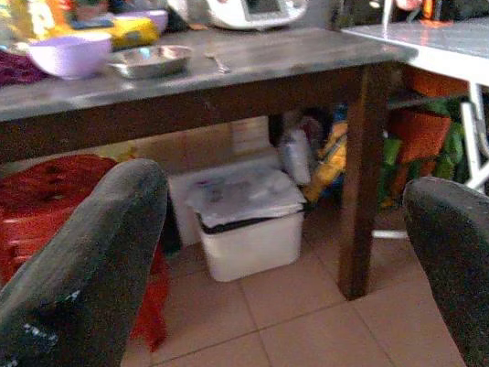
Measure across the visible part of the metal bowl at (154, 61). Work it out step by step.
Physical size ≈ 13.3 cm
Edges: (109, 65), (189, 58)
Apparent size = √((189 − 109)² + (65 − 58)²) = 80 px
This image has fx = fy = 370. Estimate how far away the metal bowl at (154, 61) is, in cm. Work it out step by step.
Distance = focal length × physical size ÷ apparent size = 370 × 13.3 ÷ 80 = 61.5 cm
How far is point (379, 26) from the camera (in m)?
0.971
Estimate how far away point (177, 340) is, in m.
0.979
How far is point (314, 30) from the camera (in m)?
0.948
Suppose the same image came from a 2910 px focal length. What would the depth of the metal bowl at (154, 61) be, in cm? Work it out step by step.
Distance = focal length × physical size ÷ apparent size = 2910 × 13.3 ÷ 80 = 483.8 cm
